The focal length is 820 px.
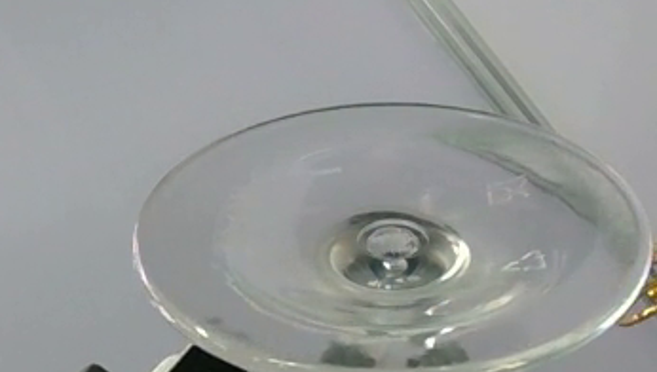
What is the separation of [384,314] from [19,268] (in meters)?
0.74

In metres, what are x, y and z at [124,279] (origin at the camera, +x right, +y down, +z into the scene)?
(-0.191, 0.090, 0.793)

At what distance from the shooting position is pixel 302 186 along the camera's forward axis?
4.47 inches

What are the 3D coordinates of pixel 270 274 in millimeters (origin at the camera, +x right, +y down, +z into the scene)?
(-7, 11, 101)

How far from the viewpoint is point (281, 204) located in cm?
11.1

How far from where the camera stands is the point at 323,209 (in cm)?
11.0

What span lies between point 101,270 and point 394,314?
73.3 centimetres

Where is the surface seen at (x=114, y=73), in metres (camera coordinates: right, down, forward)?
(-0.214, -0.112, 0.870)

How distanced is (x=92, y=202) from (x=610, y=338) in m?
0.57

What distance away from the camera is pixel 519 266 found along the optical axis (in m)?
0.10

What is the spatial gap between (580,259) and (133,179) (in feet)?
2.51

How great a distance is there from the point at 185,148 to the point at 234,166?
75.3cm

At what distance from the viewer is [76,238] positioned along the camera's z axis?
798 millimetres

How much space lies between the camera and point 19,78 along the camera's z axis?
2.774 ft

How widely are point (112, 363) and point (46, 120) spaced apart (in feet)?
0.81

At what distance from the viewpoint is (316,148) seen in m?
0.12

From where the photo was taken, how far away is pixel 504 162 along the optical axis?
114 mm

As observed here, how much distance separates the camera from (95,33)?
2.891 feet
